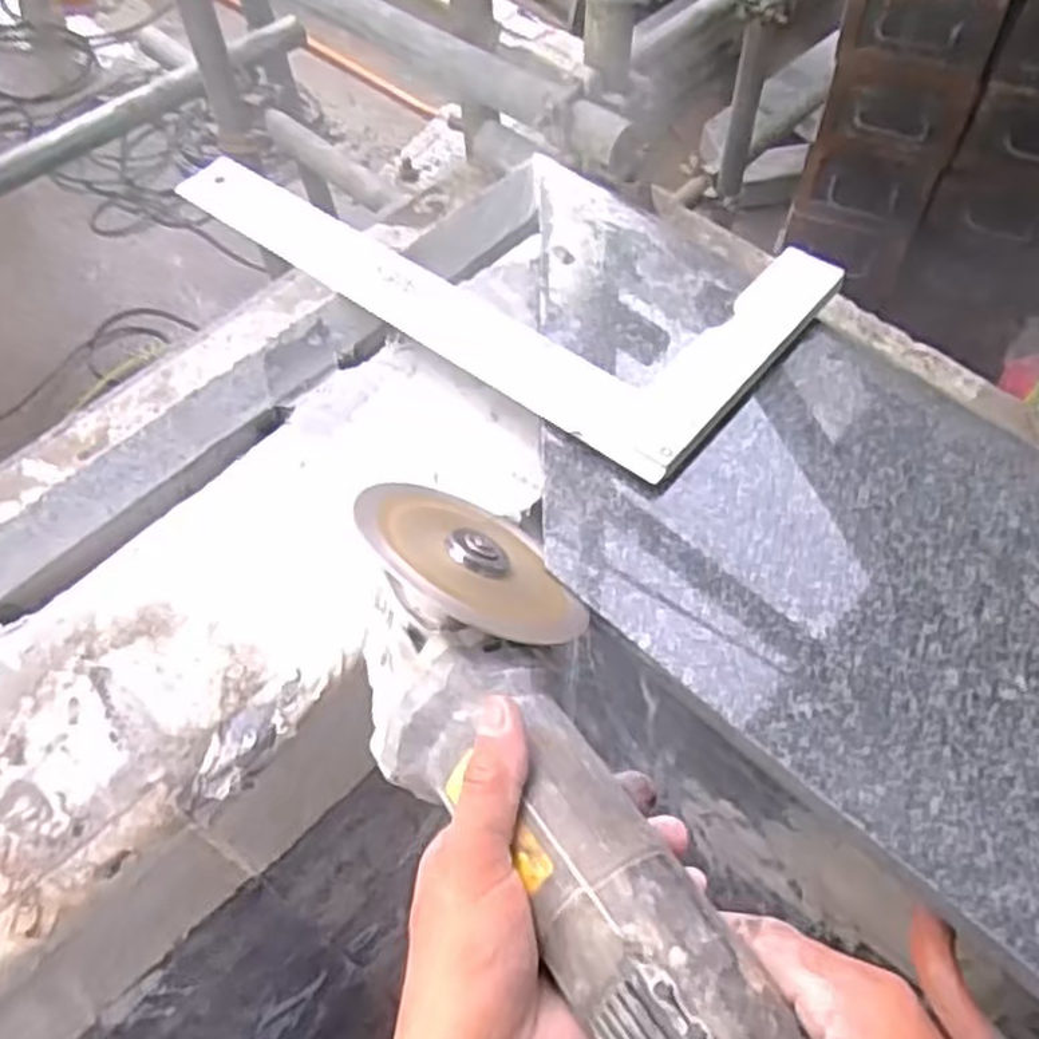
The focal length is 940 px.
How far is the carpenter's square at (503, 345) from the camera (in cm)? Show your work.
Endpoints: (175, 186), (838, 291)
True size ≈ 38.0 cm
Size in the image = sqrt((838 - 175)^2 + (291 - 186)^2) = 671 px
Distance = focal length * true size / size in the image = 940 * 38.0 / 671 = 53.2 cm
